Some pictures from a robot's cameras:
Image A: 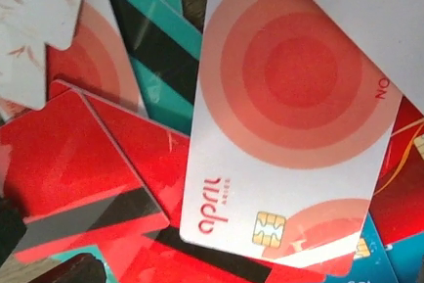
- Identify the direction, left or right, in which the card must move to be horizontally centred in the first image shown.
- Left
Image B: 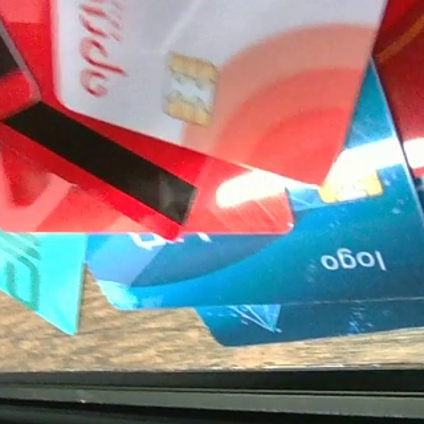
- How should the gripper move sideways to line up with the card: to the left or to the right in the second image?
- Right
